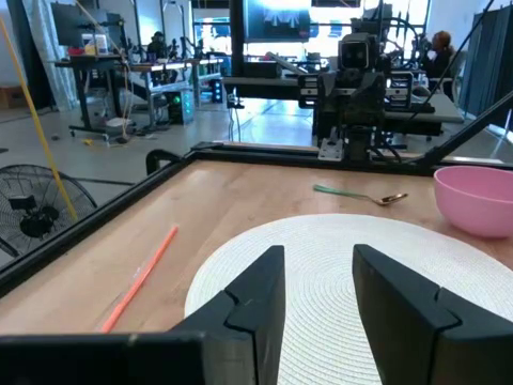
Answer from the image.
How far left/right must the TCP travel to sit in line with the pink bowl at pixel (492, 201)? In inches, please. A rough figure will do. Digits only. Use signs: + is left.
-10
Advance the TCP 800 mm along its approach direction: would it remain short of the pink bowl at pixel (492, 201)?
No
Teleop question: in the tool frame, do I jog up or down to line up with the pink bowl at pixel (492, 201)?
down
